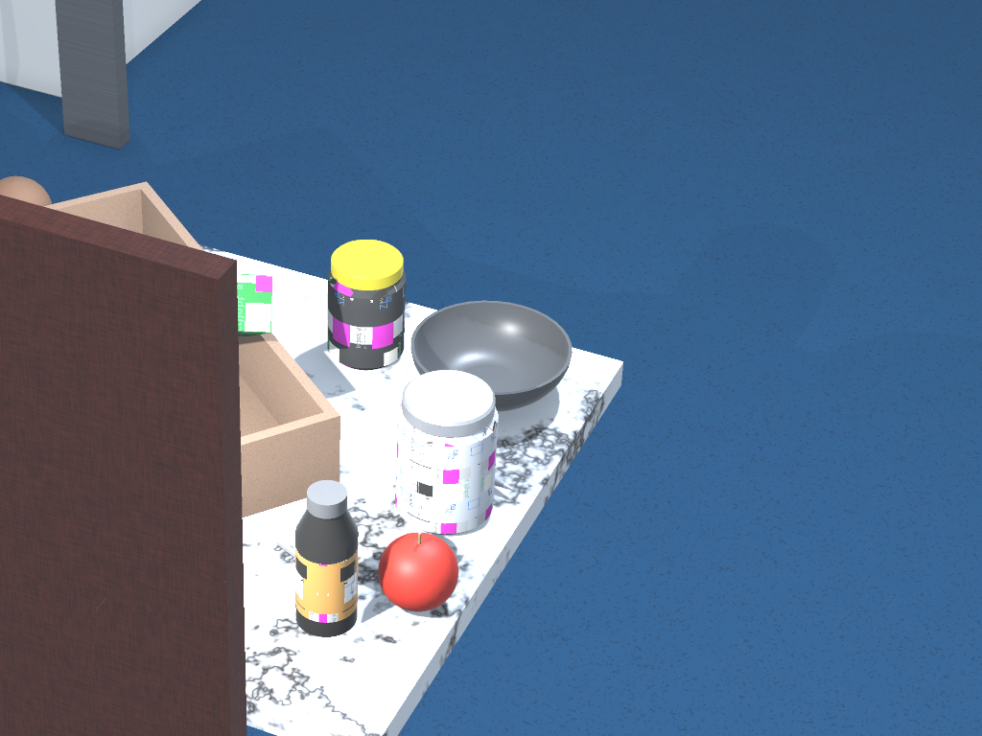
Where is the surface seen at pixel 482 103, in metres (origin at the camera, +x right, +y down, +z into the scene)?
(-0.014, -0.469, 4.117)

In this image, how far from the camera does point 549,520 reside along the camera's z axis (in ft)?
10.467

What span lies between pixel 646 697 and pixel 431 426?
118.6cm

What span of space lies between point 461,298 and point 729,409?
475 mm

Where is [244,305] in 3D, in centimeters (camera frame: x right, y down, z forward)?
(-19.7, -5.0, 185.8)

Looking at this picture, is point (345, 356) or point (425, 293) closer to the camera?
point (345, 356)

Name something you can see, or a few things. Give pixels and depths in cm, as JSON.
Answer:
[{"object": "bowl", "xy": [496, 349], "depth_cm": 208.1}]

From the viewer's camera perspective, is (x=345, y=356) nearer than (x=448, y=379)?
No

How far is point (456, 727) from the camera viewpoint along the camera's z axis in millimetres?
2860

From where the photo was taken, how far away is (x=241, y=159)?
12.873ft

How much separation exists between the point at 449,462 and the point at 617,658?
1196 mm

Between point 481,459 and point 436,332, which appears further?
point 436,332

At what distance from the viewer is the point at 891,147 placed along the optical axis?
159.77 inches

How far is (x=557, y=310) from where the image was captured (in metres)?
3.602

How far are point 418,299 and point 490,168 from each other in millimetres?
417

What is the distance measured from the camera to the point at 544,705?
2898mm

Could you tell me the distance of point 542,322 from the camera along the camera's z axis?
206.9cm

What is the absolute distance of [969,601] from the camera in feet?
10.155
